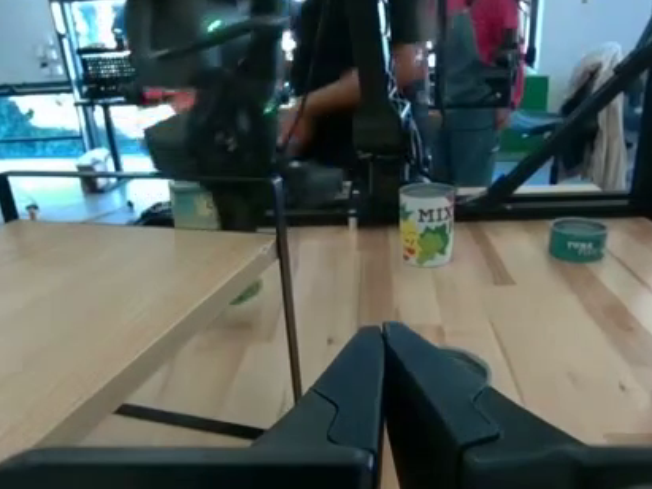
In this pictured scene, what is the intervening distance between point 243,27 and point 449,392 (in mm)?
312

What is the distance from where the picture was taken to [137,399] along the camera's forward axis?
0.394m

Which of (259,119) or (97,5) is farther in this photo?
(97,5)

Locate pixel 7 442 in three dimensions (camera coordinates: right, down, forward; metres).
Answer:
(-0.087, 0.054, 0.139)

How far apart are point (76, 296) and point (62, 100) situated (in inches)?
170.92

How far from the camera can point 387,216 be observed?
744 millimetres

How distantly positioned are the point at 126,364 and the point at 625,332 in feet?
1.393

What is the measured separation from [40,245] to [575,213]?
0.670 meters

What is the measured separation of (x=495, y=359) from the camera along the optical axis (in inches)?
16.36

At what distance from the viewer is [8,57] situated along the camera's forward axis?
388.2 cm

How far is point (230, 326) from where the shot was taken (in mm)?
493

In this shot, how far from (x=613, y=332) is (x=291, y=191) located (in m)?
0.306

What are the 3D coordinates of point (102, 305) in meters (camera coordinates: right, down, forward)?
(-0.094, 0.026, 0.216)

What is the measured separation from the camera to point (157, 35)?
1.034 feet

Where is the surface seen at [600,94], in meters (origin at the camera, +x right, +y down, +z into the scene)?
(0.356, -0.194, 0.663)

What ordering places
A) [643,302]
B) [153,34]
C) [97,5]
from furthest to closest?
[97,5] > [643,302] > [153,34]

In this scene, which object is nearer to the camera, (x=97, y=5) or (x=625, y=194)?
(x=625, y=194)

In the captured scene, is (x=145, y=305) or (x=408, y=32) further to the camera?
(x=408, y=32)

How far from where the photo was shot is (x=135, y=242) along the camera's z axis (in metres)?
0.289

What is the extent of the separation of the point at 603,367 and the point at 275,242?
11.28 inches

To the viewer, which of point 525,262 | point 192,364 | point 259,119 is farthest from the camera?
point 525,262

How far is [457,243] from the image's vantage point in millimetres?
664

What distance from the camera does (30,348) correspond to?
0.186 m
